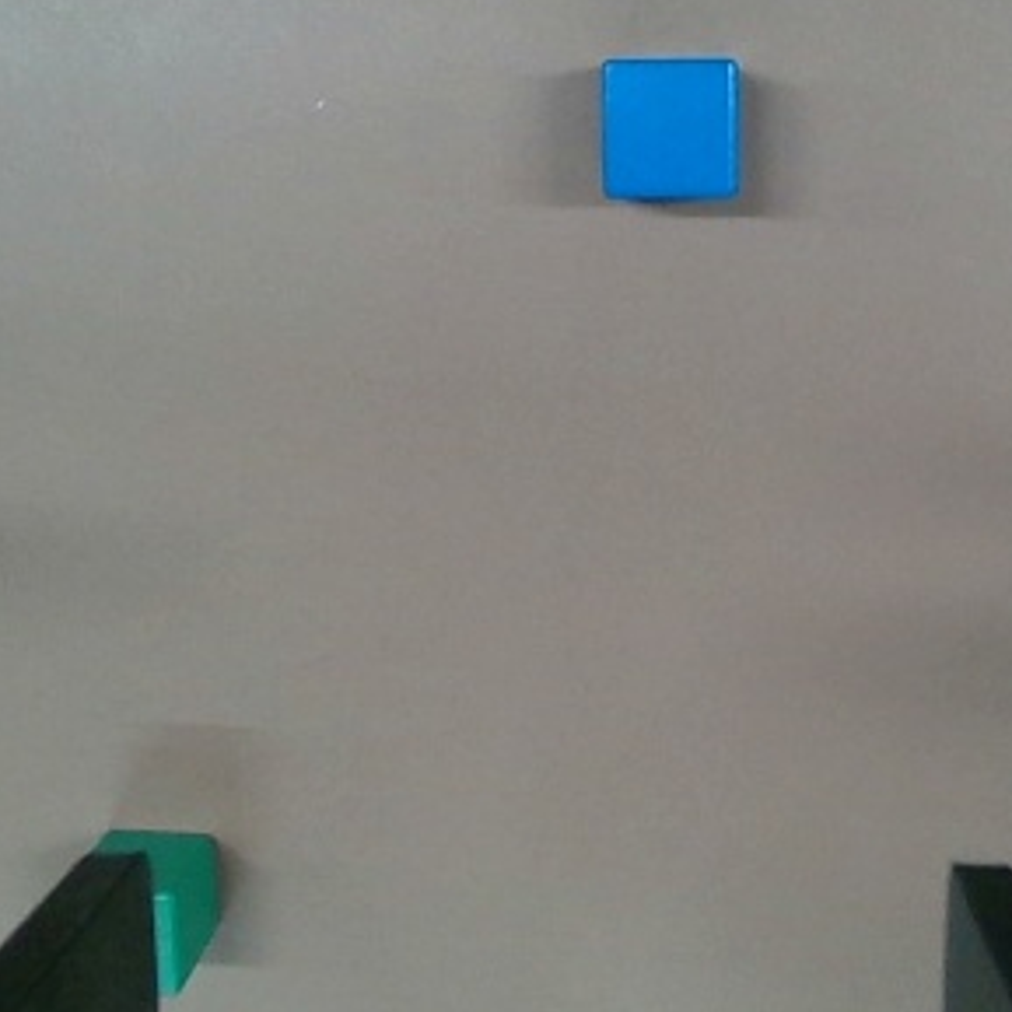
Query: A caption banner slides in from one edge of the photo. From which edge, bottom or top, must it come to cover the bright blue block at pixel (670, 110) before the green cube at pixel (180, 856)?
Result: top
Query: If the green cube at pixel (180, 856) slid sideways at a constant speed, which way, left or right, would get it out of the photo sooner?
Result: left
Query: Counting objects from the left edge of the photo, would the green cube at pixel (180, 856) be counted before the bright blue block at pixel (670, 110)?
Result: yes
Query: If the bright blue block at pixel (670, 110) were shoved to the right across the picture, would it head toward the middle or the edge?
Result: the edge
